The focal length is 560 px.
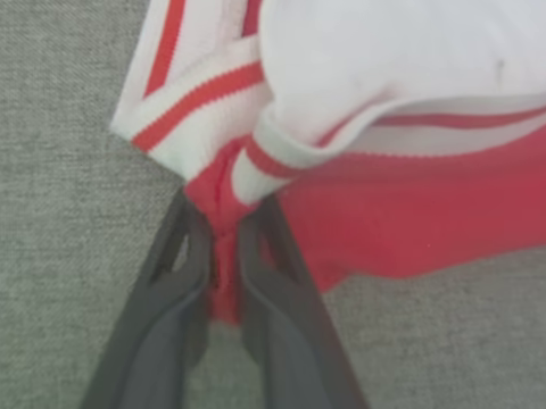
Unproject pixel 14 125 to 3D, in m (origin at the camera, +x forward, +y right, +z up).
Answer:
(0.128, -0.061, 0.019)

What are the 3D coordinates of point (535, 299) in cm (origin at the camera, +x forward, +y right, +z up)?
(14.2, 6.4, -2.3)

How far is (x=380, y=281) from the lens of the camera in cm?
13.6

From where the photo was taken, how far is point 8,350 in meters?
0.12

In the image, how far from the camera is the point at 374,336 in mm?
134

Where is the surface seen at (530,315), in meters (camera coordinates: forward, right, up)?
(0.141, 0.062, -0.027)

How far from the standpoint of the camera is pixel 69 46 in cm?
13.4

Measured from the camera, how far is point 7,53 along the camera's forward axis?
0.431ft

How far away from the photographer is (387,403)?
0.13 metres

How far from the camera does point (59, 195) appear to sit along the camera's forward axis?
12.7cm

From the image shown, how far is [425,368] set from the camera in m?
0.13

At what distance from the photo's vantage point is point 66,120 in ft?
0.43
